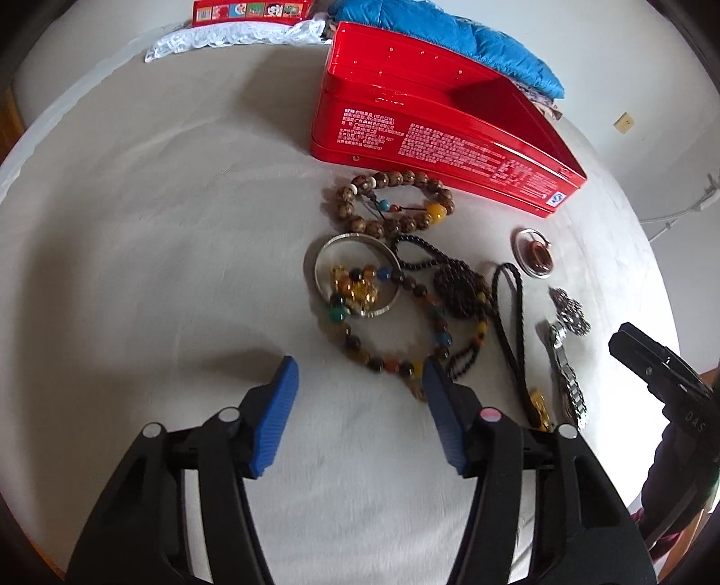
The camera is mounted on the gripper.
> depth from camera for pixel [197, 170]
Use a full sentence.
The depth of pixel [197, 170] is 15.4 cm.
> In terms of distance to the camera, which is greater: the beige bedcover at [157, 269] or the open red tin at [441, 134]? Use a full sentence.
Checking the beige bedcover at [157, 269] against the open red tin at [441, 134], the farther from the camera turns out to be the open red tin.
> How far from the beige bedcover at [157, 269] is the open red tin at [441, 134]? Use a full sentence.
A straight line from the open red tin at [441, 134] to the beige bedcover at [157, 269] would be 19.7 cm long.
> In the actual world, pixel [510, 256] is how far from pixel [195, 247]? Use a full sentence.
From pixel [510, 256] to pixel [195, 247] it is 21.9 cm.
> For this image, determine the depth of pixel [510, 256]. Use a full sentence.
From the viewpoint of this photo, pixel [510, 256] is 19.5 cm away.
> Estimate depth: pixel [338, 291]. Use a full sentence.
In camera coordinates, pixel [338, 291] has a depth of 14.1 cm.
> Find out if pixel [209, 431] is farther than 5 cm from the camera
yes
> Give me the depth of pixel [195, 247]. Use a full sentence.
In this image, the depth of pixel [195, 247] is roughly 13.4 cm.
